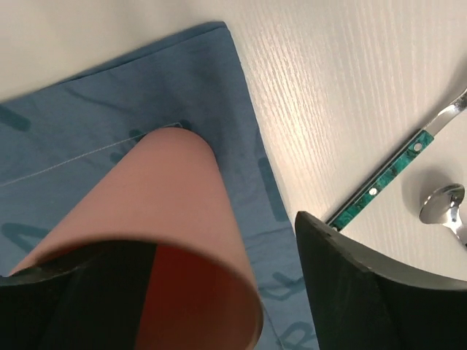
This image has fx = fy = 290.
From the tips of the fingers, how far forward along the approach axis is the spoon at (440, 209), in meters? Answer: 0.046 meters ahead.
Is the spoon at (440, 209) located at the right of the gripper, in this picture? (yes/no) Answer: Yes
